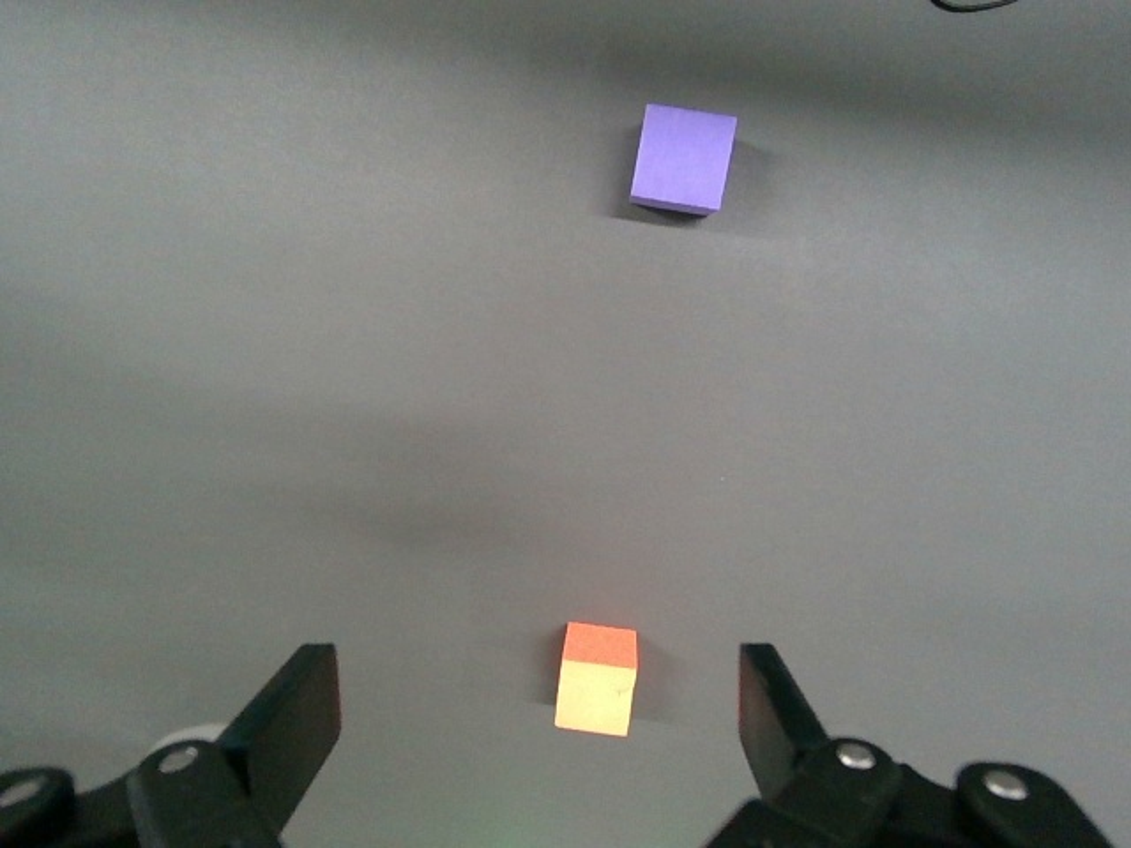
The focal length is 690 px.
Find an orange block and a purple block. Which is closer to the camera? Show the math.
Orange block: pixel (598, 681), depth ~ 54.8 cm
Purple block: pixel (683, 158), depth ~ 46.0 cm
Compare the depths: 46.0 < 54.8
Answer: purple block
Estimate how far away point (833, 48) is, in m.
0.490
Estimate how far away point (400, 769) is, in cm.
64.9
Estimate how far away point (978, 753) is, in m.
0.601
